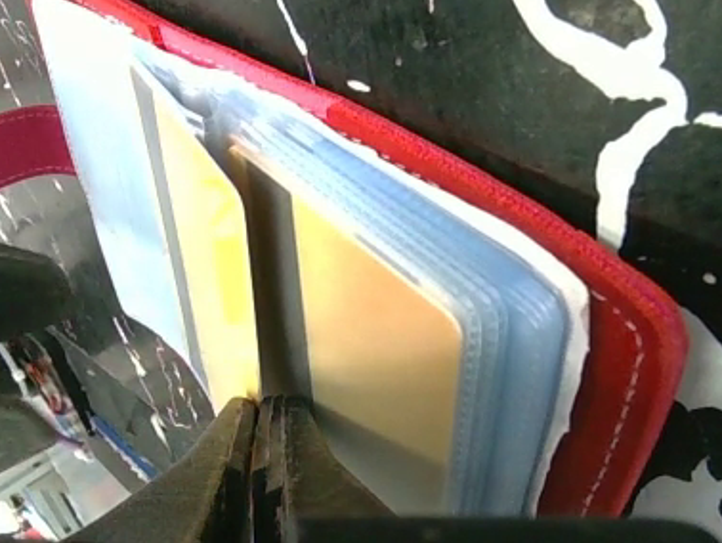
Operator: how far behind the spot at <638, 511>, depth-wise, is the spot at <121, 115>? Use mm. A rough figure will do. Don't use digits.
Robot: Forty-seven millimetres
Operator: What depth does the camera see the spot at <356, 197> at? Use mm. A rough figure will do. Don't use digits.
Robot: One hundred two millimetres
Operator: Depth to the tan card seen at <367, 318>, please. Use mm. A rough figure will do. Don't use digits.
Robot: One hundred seven millimetres
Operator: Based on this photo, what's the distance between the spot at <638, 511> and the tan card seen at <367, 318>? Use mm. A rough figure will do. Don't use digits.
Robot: Forty-five millimetres
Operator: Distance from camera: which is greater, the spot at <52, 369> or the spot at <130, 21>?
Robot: The spot at <52, 369>
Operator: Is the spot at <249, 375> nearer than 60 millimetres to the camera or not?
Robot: Nope
